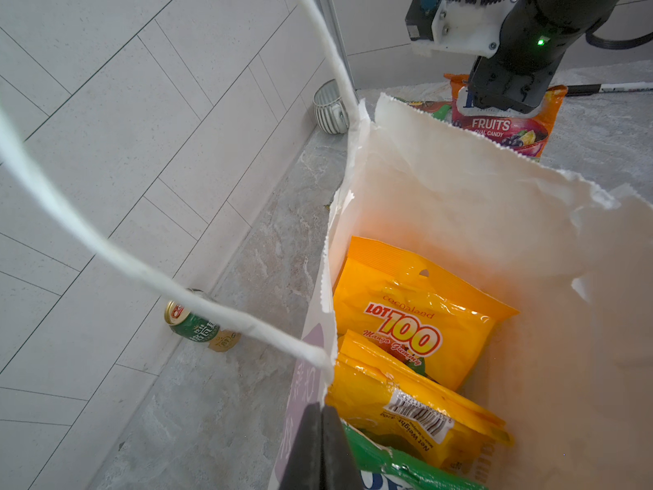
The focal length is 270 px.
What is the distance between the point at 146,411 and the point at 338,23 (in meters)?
0.879

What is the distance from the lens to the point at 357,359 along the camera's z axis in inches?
7.50

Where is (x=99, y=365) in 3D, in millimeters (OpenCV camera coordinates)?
(-374, 184, 423)

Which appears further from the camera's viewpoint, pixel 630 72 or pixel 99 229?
pixel 630 72

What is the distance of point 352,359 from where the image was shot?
19.1 centimetres

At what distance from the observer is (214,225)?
1.808 feet

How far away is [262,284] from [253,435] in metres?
0.225

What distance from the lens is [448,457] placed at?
19.3cm

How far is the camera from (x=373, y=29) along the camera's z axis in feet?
2.199

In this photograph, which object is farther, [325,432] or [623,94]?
[623,94]

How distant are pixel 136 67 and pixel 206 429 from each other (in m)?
0.514

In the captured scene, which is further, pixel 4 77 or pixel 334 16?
pixel 334 16

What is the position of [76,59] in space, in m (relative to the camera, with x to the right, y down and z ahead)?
(-0.321, -0.222, 0.348)

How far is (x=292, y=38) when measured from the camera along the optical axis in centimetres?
62.7

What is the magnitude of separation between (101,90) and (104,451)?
1.803 ft

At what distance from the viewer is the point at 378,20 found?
2.142ft

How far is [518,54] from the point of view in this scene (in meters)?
0.258
